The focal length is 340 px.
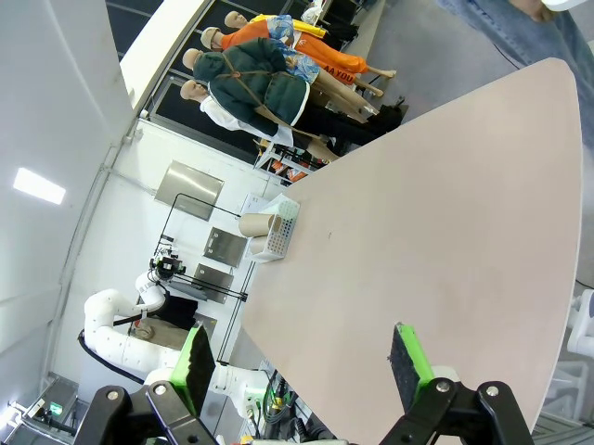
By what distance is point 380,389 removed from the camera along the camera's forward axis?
0.439m

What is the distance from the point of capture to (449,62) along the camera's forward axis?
2057mm

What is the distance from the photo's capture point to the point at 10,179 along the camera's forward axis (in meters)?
1.693

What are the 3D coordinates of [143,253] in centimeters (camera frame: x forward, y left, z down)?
(388.8, 190.9, 24.3)

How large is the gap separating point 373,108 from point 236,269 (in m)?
2.646

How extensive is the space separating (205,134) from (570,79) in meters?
4.528

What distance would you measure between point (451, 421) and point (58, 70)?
2666mm

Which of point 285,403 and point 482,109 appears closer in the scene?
point 482,109

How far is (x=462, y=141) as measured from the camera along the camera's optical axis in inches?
18.38

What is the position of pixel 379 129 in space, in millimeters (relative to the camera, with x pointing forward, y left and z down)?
(2447, -618, -797)

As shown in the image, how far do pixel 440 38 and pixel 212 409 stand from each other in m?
4.739

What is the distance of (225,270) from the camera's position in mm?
4206

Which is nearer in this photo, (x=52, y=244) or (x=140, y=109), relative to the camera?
(x=52, y=244)

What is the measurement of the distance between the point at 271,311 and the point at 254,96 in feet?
5.136

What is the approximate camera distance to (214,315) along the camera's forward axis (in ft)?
13.708

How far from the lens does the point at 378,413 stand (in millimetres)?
420

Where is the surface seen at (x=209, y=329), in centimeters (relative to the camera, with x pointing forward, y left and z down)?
(414.7, 114.1, 123.3)

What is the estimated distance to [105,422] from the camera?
7.5 centimetres

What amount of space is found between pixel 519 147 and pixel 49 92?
2.612 metres

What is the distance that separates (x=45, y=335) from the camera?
310.8cm

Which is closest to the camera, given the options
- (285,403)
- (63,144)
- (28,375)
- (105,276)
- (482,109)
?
(482,109)

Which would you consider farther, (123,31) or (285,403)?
(123,31)

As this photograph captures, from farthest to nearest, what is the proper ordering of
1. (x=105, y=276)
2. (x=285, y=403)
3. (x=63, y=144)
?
(x=105, y=276), (x=63, y=144), (x=285, y=403)
